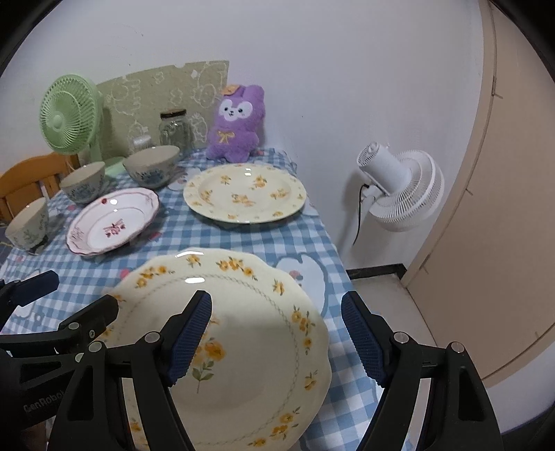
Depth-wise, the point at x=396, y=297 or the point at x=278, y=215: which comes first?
The point at x=278, y=215.
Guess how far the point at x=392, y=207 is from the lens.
I'd estimate 55.5 cm.
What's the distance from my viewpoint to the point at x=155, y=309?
It's 18.4 cm away.
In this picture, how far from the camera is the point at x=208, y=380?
Depth: 14.6 cm.
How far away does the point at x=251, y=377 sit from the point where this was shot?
The depth is 15.1 cm.
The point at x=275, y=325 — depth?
About 18.7 cm from the camera.
